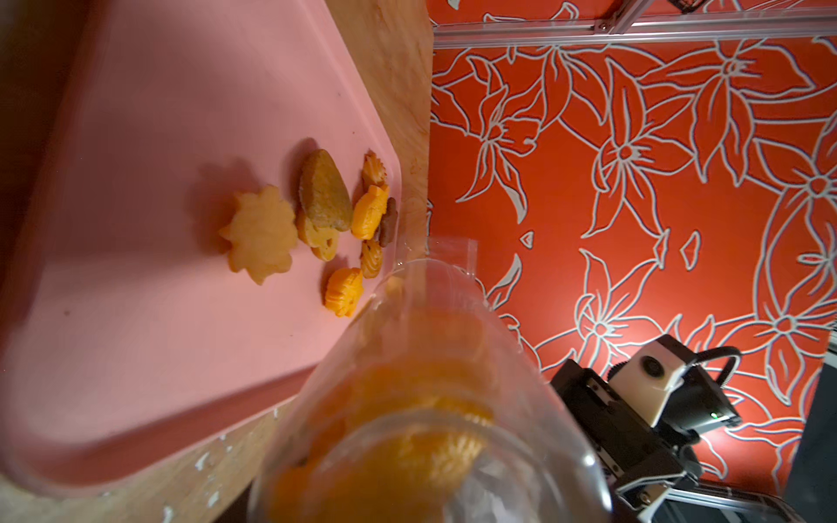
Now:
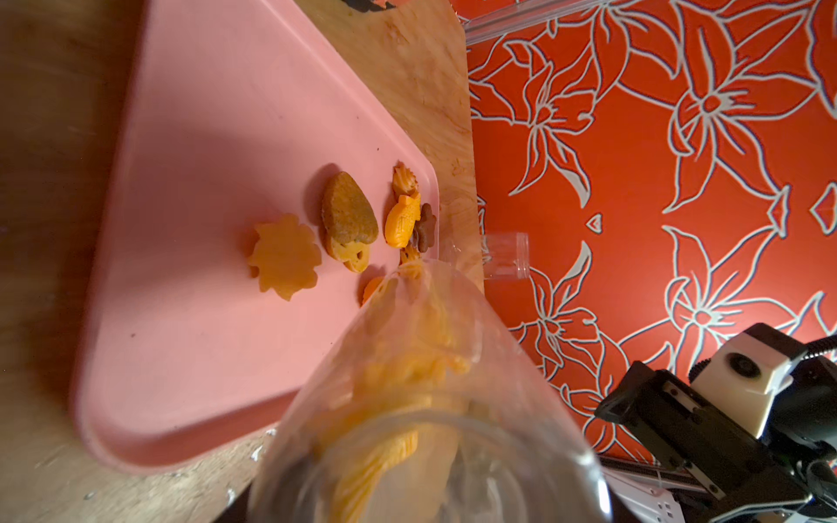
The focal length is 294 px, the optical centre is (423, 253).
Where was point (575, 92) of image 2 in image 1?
[524, 118]
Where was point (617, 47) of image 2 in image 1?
[562, 87]
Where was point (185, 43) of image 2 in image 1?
out of view
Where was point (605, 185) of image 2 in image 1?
[539, 206]
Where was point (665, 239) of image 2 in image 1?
[580, 260]
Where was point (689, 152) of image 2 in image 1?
[606, 189]
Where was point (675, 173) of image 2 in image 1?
[594, 205]
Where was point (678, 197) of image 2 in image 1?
[593, 225]
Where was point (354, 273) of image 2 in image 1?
[321, 260]
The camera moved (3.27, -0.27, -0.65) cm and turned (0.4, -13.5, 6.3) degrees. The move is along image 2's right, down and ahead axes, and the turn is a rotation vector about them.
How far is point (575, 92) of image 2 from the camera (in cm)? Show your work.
In image 1: (524, 118)
Lens distortion: small, but non-square pixels can throw off triangulation
Depth ~ 64.0 cm
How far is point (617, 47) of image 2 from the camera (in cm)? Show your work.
In image 1: (562, 87)
Lens distortion: small, but non-square pixels can throw off triangulation
Depth ~ 59.8 cm
